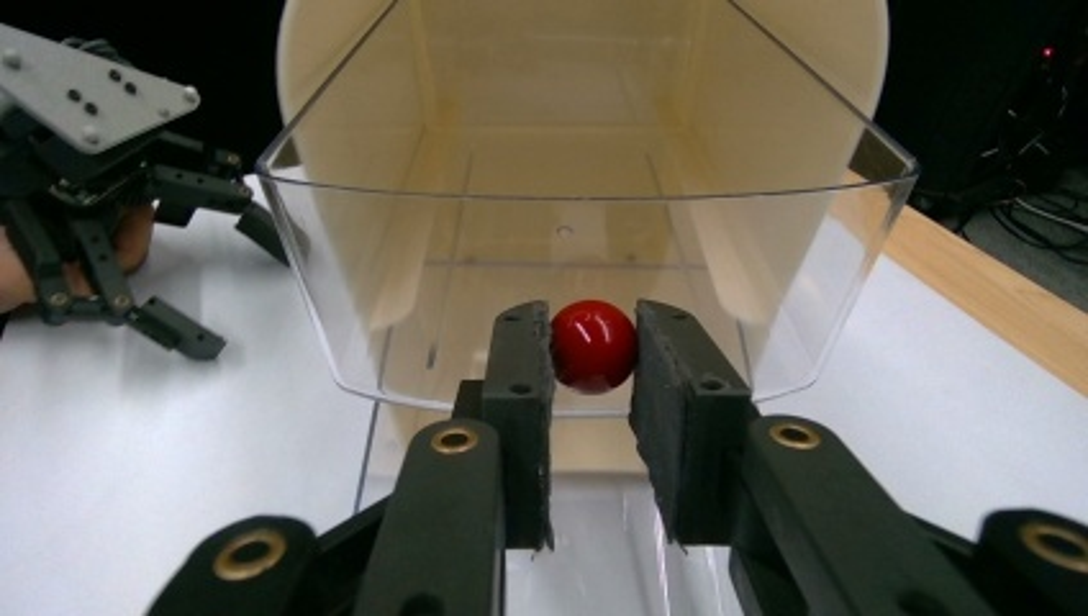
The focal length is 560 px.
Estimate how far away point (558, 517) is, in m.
0.233
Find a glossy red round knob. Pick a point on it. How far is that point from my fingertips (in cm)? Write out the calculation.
Where the fingertips would meet: at (586, 350), depth: about 11.2 cm
Glossy red round knob: at (594, 345), depth: about 9.7 cm
Ahead = object depth - fingertip depth = 9.7 - 11.2 = -1.5 cm
Right of the fingertips: about 0.0 cm
Down from the fingertips: about -0.2 cm
Total distance = sqrt(ahead^2 + right^2 + down^2) = sqrt((-1.5)^2 + 0.0^2 + (-0.2)^2) = 1.5 cm
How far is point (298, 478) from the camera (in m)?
0.245
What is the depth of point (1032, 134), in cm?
150.9
